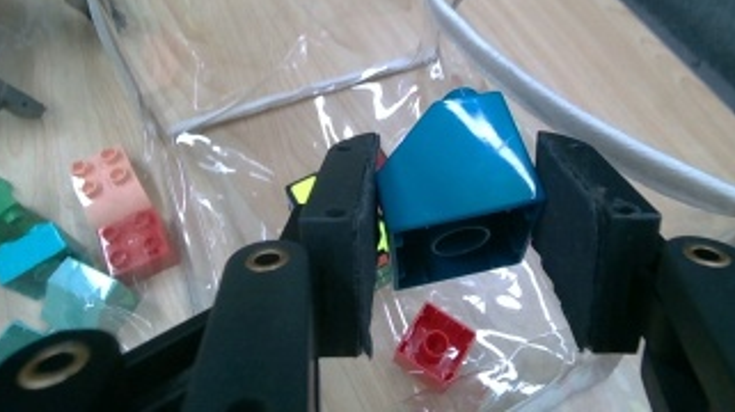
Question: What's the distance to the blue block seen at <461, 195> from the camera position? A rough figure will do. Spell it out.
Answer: nine centimetres

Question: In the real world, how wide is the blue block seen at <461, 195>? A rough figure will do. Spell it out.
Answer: three centimetres

